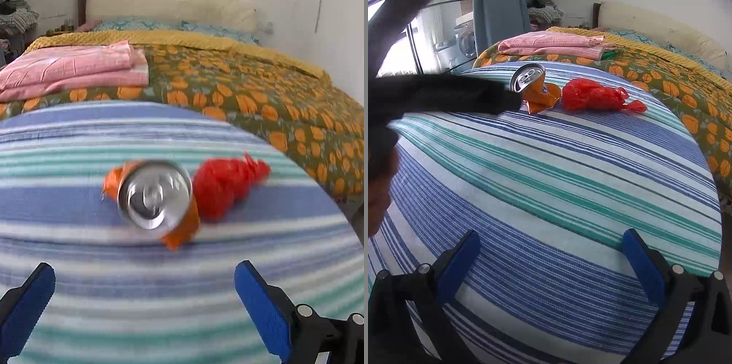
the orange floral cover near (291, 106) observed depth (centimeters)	49.0
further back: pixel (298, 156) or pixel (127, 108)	pixel (298, 156)
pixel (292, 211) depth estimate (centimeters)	23.0
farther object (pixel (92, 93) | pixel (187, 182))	pixel (92, 93)
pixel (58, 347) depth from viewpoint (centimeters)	9.6
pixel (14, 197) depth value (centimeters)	17.8
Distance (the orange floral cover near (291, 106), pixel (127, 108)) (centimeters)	39.8
